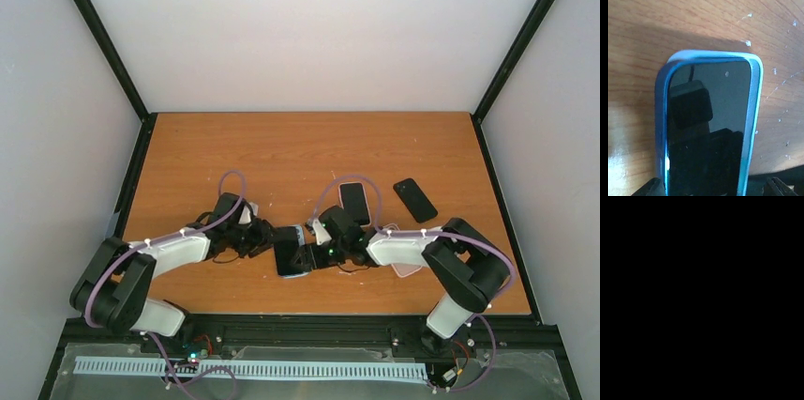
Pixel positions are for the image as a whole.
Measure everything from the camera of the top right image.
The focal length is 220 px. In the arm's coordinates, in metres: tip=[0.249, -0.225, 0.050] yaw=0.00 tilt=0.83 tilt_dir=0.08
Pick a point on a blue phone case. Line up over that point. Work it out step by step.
Blue phone case: pixel (661, 145)
Where the gripper would land: (668, 161)
Offset right in the image ≈ -0.001 m
Offset up in the image ≈ 0.009 m
Image right, in the arm's axes = (cos(yaw), sin(yaw)) = (cos(0.00), sin(0.00)) = (1.000, 0.000)
Image up, in the arm's axes = (-sin(yaw), cos(yaw)) = (0.000, 1.000)
Move = offset right × image right + offset up × image up = -0.001 × (1.000, 0.000) + 0.009 × (0.000, 1.000) = (-0.001, 0.009) m
New position = tip + move = (0.249, -0.225) + (-0.001, 0.009) = (0.248, -0.216) m
Length of the move = √((-0.001)² + 0.009²) = 0.009 m
Lined up already (within 0.02 m)? 0.009 < 0.02, so yes
